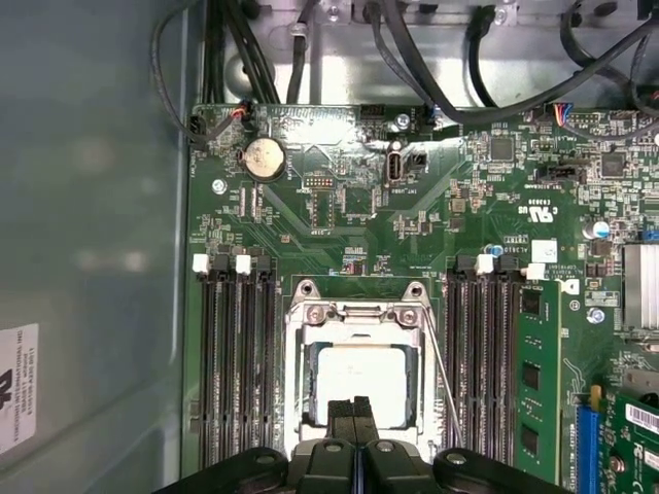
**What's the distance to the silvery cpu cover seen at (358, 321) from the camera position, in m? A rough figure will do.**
About 0.20 meters.

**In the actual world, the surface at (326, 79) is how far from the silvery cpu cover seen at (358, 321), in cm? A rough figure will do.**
Roughly 13 centimeters.

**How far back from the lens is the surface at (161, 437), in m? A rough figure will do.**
0.19 meters from the camera.

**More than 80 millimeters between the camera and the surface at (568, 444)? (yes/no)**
yes

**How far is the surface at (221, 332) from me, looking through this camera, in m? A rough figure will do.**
About 0.21 meters.

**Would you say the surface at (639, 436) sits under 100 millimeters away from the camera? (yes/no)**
no

